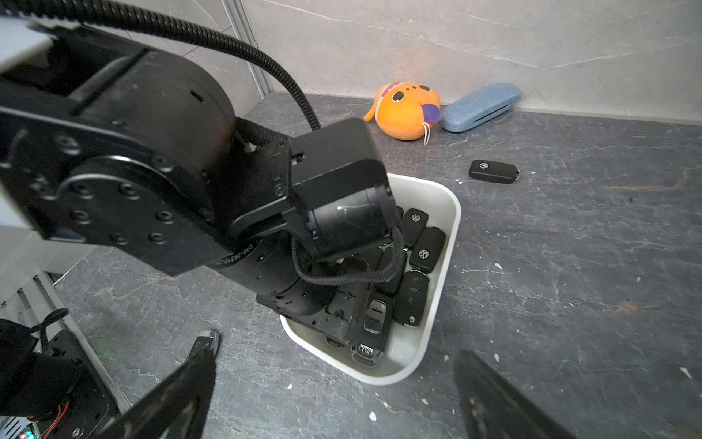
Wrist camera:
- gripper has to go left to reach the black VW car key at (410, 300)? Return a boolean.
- False
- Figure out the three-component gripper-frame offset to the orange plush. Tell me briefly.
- Move the gripper 11.6cm right, 5.5cm up and 40.8cm forward.
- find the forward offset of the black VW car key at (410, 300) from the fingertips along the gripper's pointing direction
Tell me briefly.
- It's 16.4cm.
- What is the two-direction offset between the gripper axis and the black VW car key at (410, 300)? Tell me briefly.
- Go 8.6cm right and 12.7cm down.
